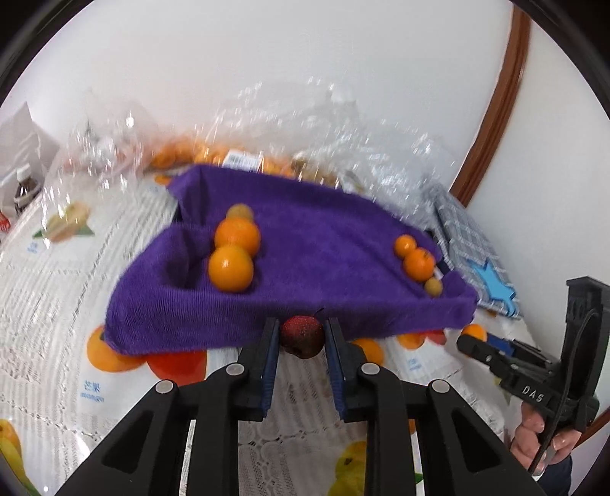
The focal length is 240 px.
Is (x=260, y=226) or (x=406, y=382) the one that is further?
(x=260, y=226)

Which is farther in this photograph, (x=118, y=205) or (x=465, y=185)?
(x=465, y=185)

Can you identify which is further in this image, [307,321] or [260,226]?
[260,226]

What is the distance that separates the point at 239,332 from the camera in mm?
137

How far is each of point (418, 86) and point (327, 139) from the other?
302 millimetres

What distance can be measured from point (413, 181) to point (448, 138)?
0.325 meters

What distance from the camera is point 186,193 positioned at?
0.192 m

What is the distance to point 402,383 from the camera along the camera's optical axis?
69 mm

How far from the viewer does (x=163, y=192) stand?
24.3 cm

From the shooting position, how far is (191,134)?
1.022ft

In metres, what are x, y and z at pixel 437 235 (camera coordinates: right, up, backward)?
(0.251, 0.053, -0.378)

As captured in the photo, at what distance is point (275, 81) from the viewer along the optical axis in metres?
0.333

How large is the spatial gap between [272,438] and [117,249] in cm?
19.1

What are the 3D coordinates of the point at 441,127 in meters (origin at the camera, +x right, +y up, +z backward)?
(0.375, 0.366, -0.466)

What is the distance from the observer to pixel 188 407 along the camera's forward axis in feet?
0.200

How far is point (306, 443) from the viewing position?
0.108 meters

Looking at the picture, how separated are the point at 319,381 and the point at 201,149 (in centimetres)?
35.0

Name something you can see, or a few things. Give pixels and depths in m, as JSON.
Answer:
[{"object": "small tan fruit", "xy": [239, 211], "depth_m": 0.216}, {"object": "small dark red fruit", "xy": [302, 336], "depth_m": 0.113}, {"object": "purple towel", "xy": [324, 248], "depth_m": 0.256}]
